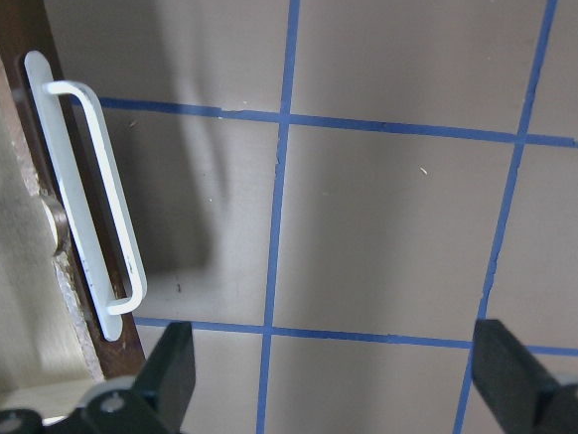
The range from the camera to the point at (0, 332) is 0.388m.
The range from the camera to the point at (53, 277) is 0.373m.
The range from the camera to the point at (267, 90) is 0.454m.
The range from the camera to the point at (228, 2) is 0.432m.
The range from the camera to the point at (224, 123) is 0.464m.
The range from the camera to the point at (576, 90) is 0.446m.
